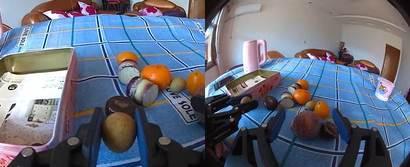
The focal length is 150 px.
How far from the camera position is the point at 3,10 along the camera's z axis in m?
1.817

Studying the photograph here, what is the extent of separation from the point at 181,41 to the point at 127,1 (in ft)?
12.973

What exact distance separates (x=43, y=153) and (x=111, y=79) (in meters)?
0.186

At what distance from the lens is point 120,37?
0.404 metres

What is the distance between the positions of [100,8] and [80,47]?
3.970 metres

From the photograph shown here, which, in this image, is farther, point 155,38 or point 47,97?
point 155,38

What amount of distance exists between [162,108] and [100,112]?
0.109m

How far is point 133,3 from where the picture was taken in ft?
12.581

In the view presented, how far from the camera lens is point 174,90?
0.208 meters

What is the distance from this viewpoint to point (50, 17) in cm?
215.6

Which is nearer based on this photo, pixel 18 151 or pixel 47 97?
pixel 18 151

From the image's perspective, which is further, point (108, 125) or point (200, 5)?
point (200, 5)

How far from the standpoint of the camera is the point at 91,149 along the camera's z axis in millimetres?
77

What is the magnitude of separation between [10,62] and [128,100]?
0.239 m

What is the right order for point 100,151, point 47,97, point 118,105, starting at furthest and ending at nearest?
point 47,97 > point 118,105 > point 100,151

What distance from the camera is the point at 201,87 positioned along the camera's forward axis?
0.498 feet

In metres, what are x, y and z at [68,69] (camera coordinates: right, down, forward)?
(-0.043, -0.017, 0.188)

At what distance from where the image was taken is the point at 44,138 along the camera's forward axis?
0.154 m

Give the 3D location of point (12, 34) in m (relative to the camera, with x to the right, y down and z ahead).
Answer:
(-0.298, -0.149, 0.417)

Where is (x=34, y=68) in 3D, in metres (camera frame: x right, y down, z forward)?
(-0.132, -0.027, 0.277)

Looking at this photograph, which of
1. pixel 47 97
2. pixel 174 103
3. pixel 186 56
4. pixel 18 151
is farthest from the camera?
pixel 186 56

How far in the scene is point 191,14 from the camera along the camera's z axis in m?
3.340

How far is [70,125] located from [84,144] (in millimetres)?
81
